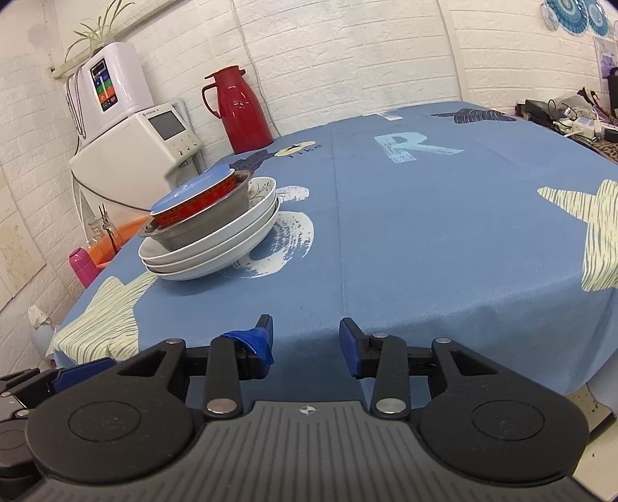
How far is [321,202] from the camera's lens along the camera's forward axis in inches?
14.21

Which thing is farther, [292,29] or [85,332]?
[292,29]

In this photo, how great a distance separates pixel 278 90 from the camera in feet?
2.835

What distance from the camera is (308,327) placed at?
0.195 m

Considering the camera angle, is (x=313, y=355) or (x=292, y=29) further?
(x=292, y=29)

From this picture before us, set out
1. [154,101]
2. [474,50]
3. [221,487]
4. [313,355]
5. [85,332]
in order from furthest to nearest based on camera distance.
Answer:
[154,101]
[474,50]
[85,332]
[313,355]
[221,487]

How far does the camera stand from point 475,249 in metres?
0.206

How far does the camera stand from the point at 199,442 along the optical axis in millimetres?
44

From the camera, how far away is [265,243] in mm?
316

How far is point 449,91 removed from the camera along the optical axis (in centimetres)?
80.1

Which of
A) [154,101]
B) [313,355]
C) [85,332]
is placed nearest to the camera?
[313,355]

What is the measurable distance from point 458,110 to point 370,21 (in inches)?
16.50

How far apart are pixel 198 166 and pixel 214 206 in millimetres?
882

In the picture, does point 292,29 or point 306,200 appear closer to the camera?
point 306,200

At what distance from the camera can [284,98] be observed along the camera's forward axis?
87.7cm

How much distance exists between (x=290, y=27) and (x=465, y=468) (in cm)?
104.6

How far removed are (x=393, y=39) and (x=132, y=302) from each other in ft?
3.285

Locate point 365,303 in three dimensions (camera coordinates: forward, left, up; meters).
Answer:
(0.198, -0.040, -0.036)

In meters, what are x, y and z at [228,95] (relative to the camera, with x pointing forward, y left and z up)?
(0.785, 0.251, 0.490)

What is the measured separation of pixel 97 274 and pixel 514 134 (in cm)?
102.1

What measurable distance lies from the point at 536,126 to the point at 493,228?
17.01 inches

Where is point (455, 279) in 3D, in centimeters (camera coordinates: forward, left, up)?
(18.8, -10.6, -2.0)

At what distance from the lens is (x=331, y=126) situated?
33.06 inches
